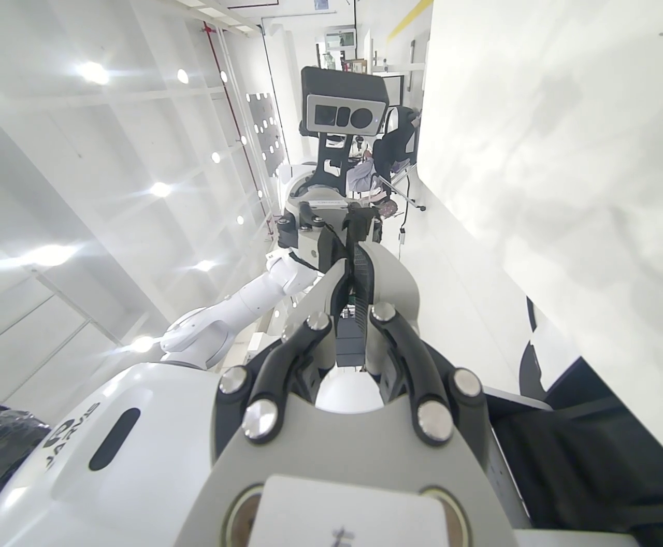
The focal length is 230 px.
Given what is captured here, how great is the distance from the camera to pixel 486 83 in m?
0.288

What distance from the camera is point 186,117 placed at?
16.595ft

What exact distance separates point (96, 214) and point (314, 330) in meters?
5.379

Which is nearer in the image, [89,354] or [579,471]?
[579,471]

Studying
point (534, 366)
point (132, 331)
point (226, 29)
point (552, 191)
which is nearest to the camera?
point (552, 191)

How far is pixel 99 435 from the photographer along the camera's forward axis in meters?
0.315

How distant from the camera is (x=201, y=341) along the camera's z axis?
1.713 ft

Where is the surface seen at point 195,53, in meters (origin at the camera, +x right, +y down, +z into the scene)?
(-3.653, -4.733, 5.404)

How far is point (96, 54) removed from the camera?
3.648 meters

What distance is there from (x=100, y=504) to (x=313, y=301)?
0.427 metres

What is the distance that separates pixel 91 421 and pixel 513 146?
2.132 feet

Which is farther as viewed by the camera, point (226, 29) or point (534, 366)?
point (226, 29)

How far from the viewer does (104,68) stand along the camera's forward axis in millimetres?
3762

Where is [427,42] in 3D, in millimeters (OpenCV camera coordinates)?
(725, -2029, 2199)

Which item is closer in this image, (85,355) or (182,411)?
(182,411)

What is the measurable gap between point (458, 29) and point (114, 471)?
77.3 centimetres

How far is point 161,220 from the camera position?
4480 millimetres

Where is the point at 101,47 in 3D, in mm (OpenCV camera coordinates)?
(-4071, -3389, 3707)

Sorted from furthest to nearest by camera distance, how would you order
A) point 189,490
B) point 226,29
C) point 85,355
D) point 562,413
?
point 226,29 > point 85,355 > point 562,413 > point 189,490

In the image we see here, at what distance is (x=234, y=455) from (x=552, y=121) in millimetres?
295

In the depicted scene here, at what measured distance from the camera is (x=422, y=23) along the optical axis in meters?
2.296

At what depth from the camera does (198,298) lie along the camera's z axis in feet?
16.945

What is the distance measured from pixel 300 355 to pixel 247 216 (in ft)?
24.909
